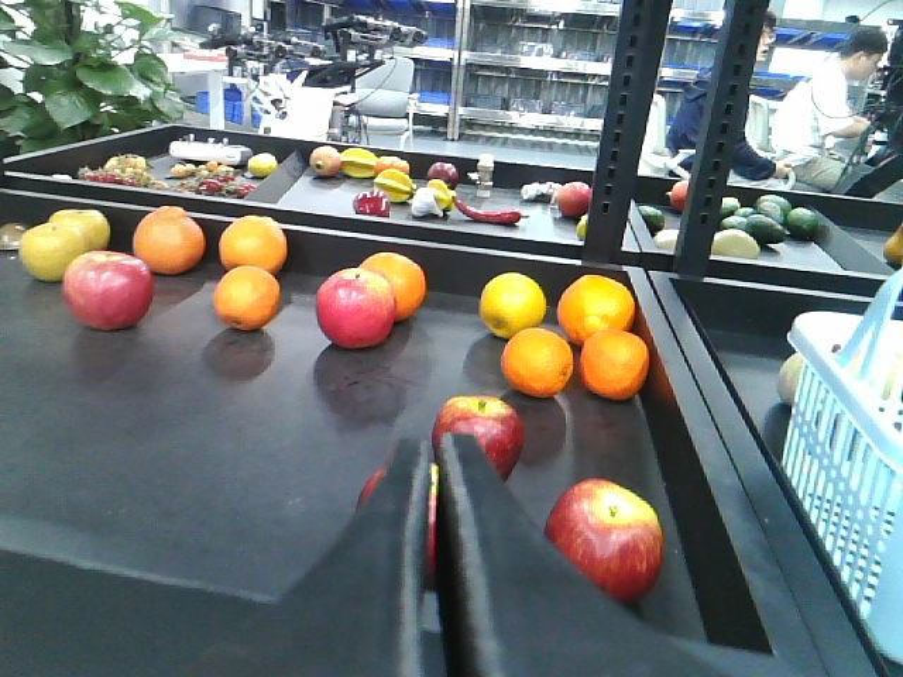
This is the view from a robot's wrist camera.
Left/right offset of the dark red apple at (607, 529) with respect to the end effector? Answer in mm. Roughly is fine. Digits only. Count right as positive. 111
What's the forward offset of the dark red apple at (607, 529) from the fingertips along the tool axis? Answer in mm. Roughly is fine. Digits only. 249
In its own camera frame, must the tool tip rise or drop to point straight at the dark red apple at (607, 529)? down
